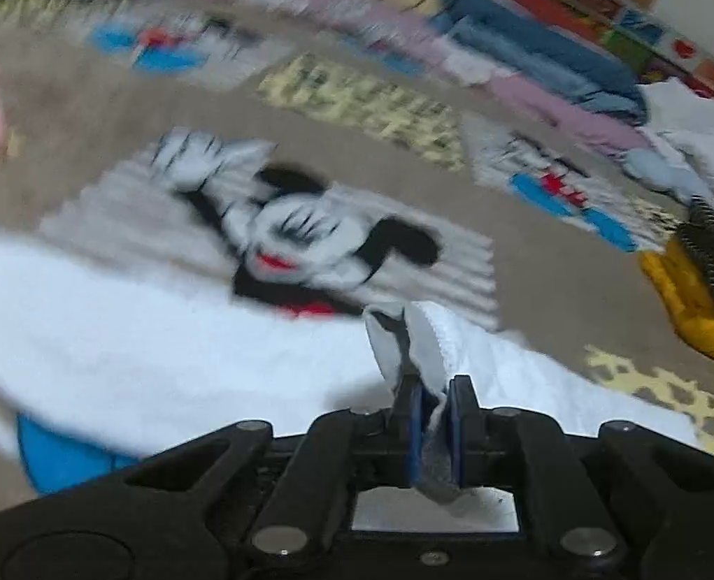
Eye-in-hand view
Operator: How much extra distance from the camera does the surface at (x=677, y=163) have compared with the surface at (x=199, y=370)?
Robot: about 81.3 cm
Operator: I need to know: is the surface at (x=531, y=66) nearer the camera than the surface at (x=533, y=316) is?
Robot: no
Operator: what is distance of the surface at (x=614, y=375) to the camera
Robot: about 34.3 cm
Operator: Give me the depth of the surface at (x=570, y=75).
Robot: about 106.8 cm
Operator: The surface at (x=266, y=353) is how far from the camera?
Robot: about 23.8 cm
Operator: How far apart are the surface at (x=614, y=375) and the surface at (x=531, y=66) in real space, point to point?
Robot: about 94.2 cm
